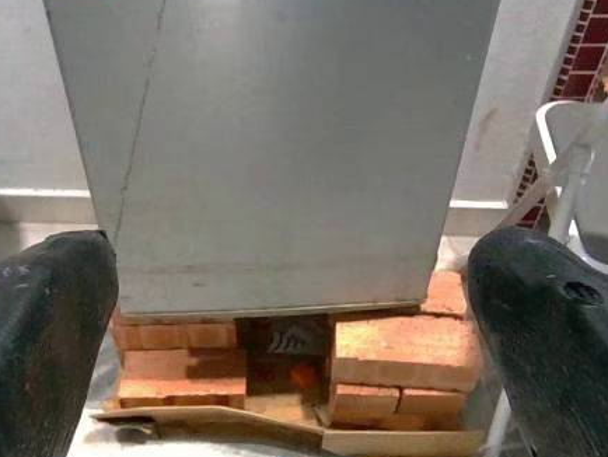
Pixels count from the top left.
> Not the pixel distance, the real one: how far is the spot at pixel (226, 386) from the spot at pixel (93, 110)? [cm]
49.6 centimeters
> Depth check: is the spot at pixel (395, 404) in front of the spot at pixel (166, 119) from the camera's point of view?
No
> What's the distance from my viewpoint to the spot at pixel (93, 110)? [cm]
59.9 centimeters
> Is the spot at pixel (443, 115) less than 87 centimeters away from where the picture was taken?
Yes
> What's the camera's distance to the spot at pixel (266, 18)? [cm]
55.7 centimeters
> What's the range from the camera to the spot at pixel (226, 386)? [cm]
90.1 centimeters
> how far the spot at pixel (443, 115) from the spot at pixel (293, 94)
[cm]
17.6 centimeters
